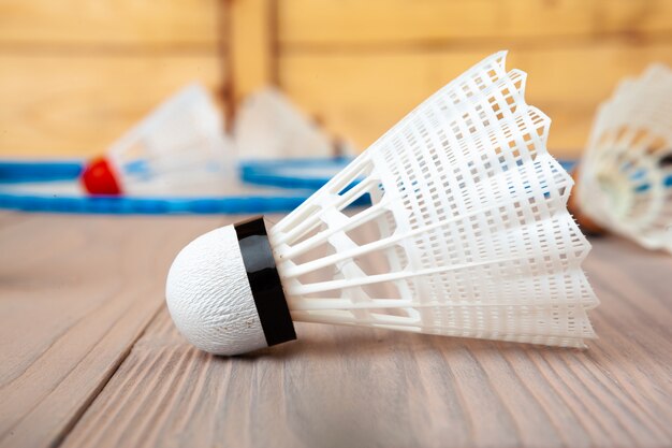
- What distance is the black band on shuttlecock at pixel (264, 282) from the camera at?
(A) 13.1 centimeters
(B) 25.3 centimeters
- B
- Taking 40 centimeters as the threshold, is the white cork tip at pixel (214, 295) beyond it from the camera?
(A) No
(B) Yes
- A
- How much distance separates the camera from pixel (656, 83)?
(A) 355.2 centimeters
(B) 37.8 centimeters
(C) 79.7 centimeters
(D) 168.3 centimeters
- B
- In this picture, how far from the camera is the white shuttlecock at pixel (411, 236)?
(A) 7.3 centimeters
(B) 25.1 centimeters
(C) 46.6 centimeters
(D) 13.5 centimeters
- B
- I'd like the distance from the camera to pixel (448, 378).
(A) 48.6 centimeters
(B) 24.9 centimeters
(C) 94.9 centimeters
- B
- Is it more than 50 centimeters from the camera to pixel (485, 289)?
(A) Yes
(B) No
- B
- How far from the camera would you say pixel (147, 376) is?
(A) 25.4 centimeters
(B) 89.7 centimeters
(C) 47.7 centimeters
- A
